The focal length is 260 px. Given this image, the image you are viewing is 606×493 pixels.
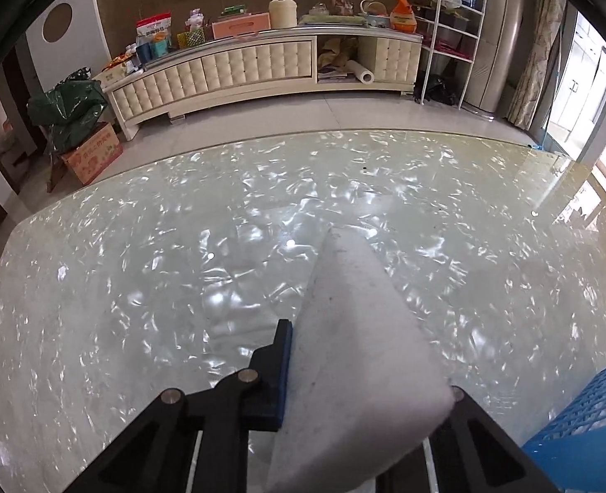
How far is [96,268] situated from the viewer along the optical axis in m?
0.180

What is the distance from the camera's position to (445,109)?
116.2 cm

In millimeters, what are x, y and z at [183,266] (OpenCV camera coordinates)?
(-89, 14, 175)

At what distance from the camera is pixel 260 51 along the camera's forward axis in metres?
0.951

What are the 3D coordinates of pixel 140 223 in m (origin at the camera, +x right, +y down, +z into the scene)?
(-0.154, -0.024, 0.204)

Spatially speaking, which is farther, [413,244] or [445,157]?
[445,157]

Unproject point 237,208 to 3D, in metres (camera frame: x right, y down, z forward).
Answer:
(-0.054, -0.031, 0.203)

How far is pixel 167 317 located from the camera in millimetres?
153

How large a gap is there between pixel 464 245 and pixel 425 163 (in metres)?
0.100

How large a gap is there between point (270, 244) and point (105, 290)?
0.151 m

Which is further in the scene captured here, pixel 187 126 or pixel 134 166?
pixel 187 126

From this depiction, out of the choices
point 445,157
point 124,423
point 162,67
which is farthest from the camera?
point 162,67

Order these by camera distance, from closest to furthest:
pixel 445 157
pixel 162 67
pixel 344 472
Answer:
1. pixel 344 472
2. pixel 445 157
3. pixel 162 67

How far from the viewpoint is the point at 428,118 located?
1.082 meters

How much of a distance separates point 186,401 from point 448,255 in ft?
0.609

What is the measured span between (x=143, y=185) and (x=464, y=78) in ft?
5.578

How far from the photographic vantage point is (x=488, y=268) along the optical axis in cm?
15.9

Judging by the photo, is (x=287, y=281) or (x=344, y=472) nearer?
(x=344, y=472)

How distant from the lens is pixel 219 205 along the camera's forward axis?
20.6 cm

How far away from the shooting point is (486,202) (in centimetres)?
19.6

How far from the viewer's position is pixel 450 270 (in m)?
0.161

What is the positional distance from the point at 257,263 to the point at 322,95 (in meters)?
1.336

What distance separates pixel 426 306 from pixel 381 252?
0.161 feet
